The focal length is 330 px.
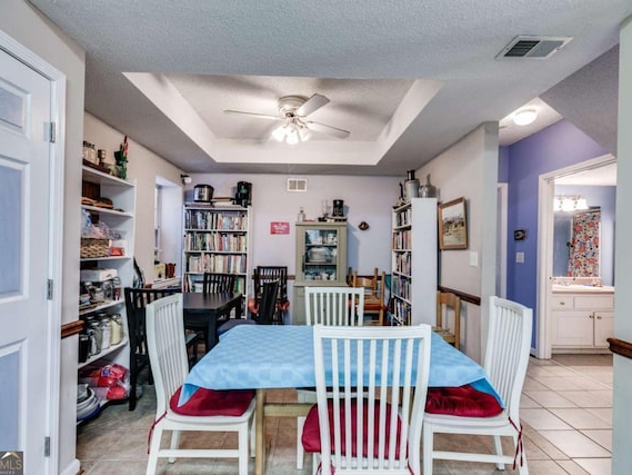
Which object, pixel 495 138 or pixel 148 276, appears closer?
pixel 495 138

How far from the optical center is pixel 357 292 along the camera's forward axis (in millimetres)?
2456

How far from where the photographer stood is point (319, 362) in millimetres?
1234

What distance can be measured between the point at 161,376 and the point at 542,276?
3.94 meters

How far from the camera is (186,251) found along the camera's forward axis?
4680mm

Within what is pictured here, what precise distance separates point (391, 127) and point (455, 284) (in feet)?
5.83

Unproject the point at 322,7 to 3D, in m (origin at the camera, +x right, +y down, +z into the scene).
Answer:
(0.03, -1.03, 1.50)

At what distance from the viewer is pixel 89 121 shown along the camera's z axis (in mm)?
2675

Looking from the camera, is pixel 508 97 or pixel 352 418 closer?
pixel 352 418

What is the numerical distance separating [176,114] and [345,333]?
104 inches

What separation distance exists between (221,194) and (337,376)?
421cm

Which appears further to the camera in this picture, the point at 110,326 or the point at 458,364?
the point at 110,326

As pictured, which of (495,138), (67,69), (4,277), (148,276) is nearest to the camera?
(4,277)

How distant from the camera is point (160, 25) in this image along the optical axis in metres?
1.62

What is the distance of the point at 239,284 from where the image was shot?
474 cm

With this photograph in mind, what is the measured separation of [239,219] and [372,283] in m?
2.12

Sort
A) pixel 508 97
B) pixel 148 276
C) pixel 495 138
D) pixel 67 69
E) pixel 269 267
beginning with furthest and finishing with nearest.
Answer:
pixel 269 267, pixel 148 276, pixel 495 138, pixel 508 97, pixel 67 69

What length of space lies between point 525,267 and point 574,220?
1246mm

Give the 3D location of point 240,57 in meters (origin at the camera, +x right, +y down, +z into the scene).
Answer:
(-0.44, -1.04, 1.92)

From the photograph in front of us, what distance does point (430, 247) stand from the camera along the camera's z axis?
373cm

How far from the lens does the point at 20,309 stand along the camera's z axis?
1.43 metres

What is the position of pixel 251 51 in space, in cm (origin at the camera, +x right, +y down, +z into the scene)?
(-36, -104, 186)

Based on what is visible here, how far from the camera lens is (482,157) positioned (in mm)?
2906
